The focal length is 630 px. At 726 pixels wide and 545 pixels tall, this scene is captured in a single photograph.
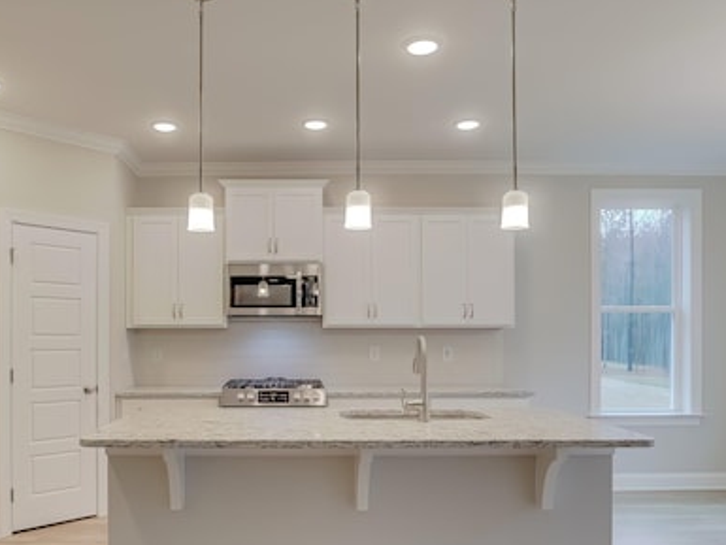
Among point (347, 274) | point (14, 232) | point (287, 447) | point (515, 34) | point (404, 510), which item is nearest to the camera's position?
point (287, 447)

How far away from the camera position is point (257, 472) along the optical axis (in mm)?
2622

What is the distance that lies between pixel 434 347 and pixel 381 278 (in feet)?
2.44

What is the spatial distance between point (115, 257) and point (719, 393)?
4.94 metres

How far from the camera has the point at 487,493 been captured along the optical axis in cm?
268

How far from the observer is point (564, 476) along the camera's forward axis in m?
2.69

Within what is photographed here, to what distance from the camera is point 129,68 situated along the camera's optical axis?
3363 millimetres

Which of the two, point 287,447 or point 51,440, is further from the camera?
point 51,440

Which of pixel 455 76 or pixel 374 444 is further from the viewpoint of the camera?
pixel 455 76

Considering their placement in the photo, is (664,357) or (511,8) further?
(664,357)

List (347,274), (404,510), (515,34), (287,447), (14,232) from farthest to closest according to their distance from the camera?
1. (347,274)
2. (14,232)
3. (515,34)
4. (404,510)
5. (287,447)

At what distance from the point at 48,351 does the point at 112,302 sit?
593 millimetres

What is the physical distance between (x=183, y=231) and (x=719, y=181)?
4362mm

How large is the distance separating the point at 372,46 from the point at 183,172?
2480 mm

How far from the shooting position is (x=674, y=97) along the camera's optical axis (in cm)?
396

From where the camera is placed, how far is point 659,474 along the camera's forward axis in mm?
5245

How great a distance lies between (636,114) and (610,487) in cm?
253

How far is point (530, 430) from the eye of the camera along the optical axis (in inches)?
97.3

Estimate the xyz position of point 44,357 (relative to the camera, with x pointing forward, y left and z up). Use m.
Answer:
(4.07, 2.13, -0.57)

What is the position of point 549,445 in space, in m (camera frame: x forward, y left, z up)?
(2.31, -0.68, -0.63)

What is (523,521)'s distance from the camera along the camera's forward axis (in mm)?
2673

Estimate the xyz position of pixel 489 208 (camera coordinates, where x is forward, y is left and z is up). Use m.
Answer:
(5.09, -0.98, 0.49)

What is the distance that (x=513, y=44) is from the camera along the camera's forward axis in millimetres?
3135
